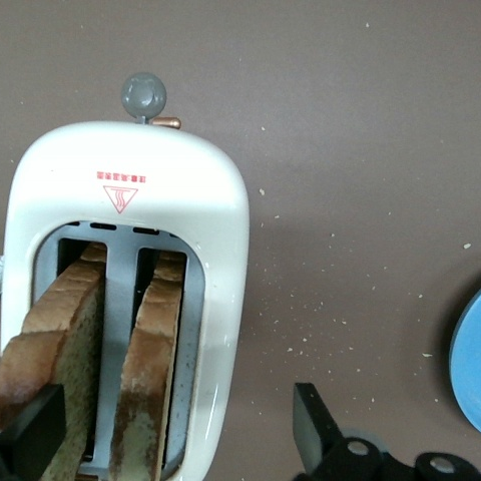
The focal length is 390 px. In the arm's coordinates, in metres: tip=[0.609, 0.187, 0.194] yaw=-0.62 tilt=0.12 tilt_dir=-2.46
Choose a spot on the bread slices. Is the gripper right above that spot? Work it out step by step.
Bread slices: pixel (150, 371)
Spot straight below the gripper: (187, 346)
Offset right in the picture ≈ -0.008 m
Offset up in the picture ≈ 0.019 m (measured in the arm's xy plane; from this camera angle, the point appears below the landing spot)
Picture right, in the arm's axes = (cos(yaw), sin(yaw)) = (cos(-0.62), sin(-0.62)) = (0.814, -0.581)
Picture up, in the arm's axes = (-sin(yaw), cos(yaw)) = (0.581, 0.814)
Move = offset right × picture right + offset up × picture up = -0.008 × (0.814, -0.581) + 0.019 × (0.581, 0.814) = (0.005, 0.020) m
Goal = tip + move = (0.609, 0.187) + (0.005, 0.020) = (0.614, 0.207) m
Distance to move = √(0.005² + 0.020²) = 0.021 m
Lined up (within 0.02 m)? 0.021 ≥ 0.02, so no
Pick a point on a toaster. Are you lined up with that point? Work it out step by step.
Toaster: pixel (130, 159)
Spot straight below the gripper: (187, 346)
Offset right in the picture ≈ -0.024 m
Offset up in the picture ≈ 0.097 m
Picture right, in the arm's axes = (cos(yaw), sin(yaw)) = (cos(-0.62), sin(-0.62)) = (0.814, -0.581)
Picture up, in the arm's axes = (-sin(yaw), cos(yaw)) = (0.581, 0.814)
Move = offset right × picture right + offset up × picture up = -0.024 × (0.814, -0.581) + 0.097 × (0.581, 0.814) = (0.037, 0.093) m
Goal = tip + move = (0.609, 0.187) + (0.037, 0.093) = (0.646, 0.280) m
Distance to move = √(0.037² + 0.093²) = 0.100 m
Lined up (within 0.02 m)? 0.100 ≥ 0.02, so no
